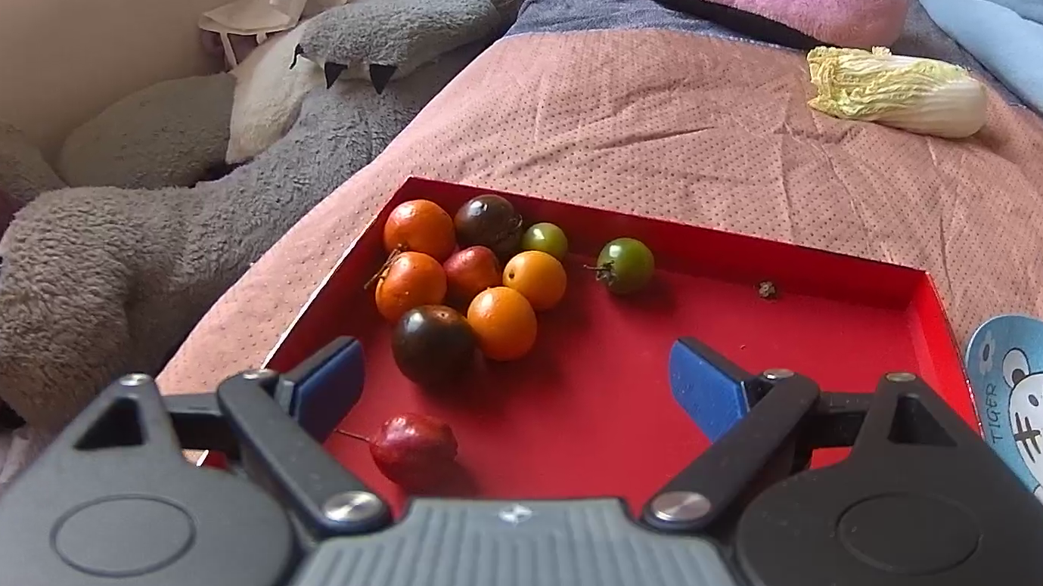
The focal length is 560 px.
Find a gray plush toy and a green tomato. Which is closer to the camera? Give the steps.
Gray plush toy: at (103, 280), depth ~ 49.8 cm
Green tomato: at (624, 263), depth ~ 29.4 cm
Compare the depths: 29.4 < 49.8
Answer: green tomato
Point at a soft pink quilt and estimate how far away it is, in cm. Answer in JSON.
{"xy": [662, 123], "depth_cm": 44.6}
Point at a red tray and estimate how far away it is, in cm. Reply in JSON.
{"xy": [582, 417], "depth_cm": 24.5}
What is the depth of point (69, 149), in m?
0.704
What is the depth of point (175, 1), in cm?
98.6
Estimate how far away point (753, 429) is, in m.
0.080
